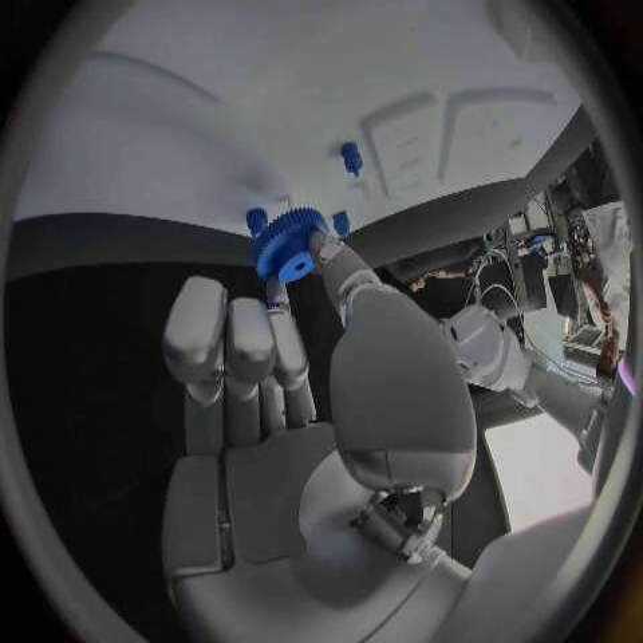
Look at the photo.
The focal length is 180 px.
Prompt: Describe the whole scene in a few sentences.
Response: A grey robotic hand, seen through a round fisheye view, pinches a blue toothed gear between its thumb and a finger. Smaller blue toothed parts are near a pale surface behind the gear. On the right there is a cluttered background with cables and equipment.

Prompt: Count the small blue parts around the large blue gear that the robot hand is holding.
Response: There are three small blue parts around it.

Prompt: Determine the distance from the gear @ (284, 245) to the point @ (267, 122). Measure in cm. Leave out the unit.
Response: 6.7

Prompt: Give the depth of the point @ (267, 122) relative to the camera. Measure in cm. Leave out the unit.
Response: 8.0

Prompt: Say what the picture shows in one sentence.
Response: A grey robotic hand holds a blue gear in front of a pale surface, with a few smaller blue parts nearby.

